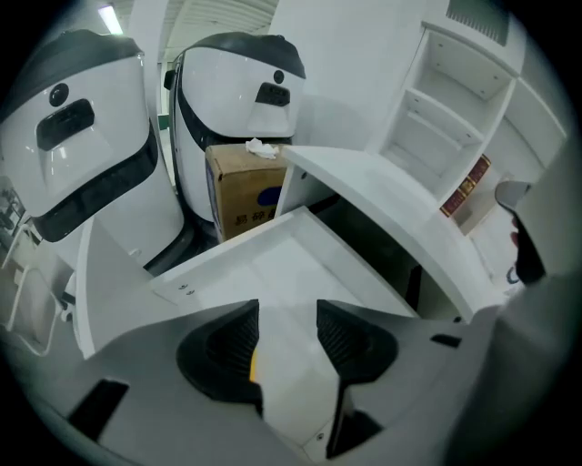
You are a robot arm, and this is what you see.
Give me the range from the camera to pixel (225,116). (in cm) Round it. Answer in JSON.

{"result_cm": 37}

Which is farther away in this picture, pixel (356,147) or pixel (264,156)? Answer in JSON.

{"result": "pixel (356,147)"}

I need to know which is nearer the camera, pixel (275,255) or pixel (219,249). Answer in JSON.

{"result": "pixel (219,249)"}

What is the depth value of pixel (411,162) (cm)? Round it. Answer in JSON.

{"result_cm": 44}

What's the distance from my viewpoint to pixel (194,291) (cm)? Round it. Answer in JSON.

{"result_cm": 19}

